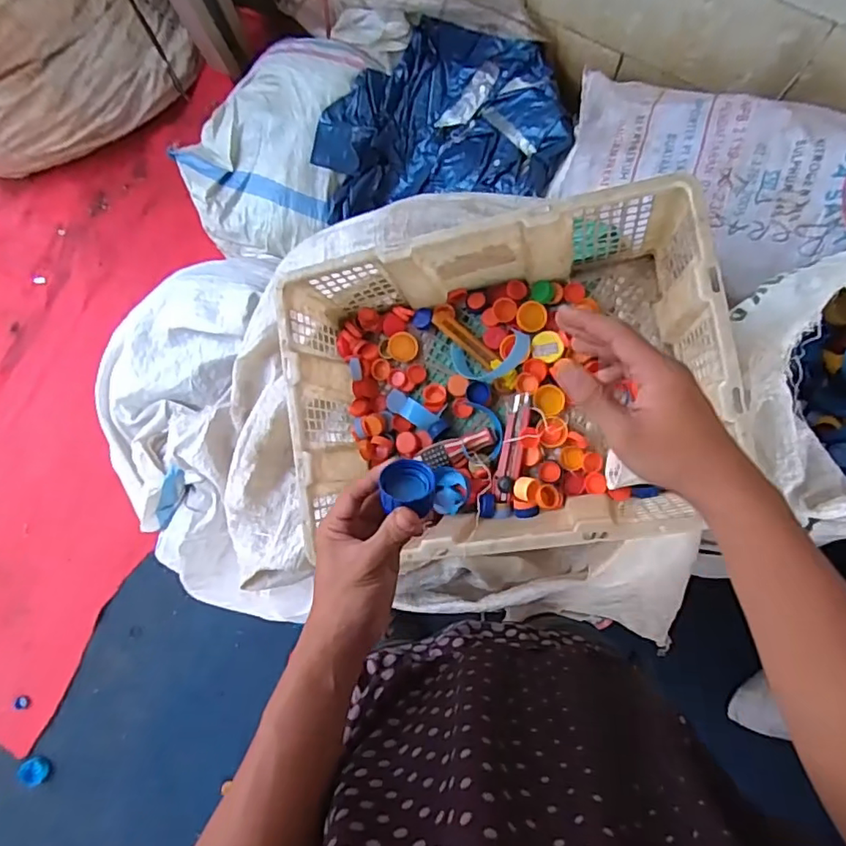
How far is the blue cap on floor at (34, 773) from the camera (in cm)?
135.5
